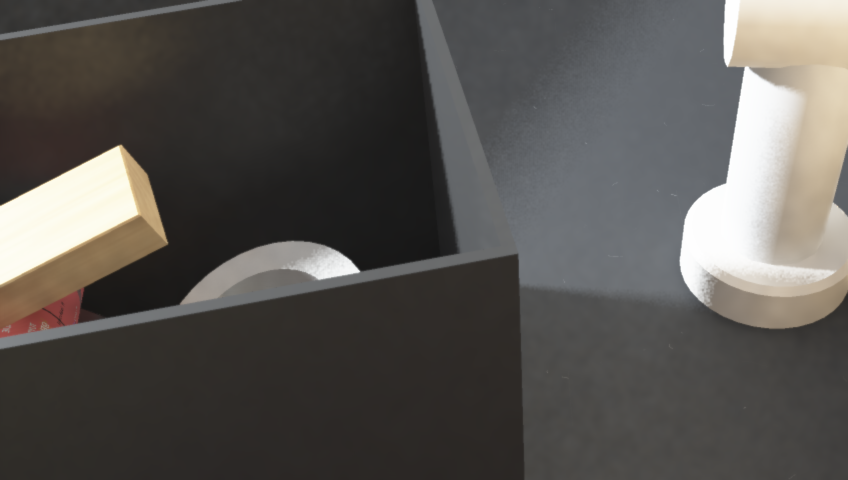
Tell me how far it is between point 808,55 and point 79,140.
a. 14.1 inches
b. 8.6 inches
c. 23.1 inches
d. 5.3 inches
a
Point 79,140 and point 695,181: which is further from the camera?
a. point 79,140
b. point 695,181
b
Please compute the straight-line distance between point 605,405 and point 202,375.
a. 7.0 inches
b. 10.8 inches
b
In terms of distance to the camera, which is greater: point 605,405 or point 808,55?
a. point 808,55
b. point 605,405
b
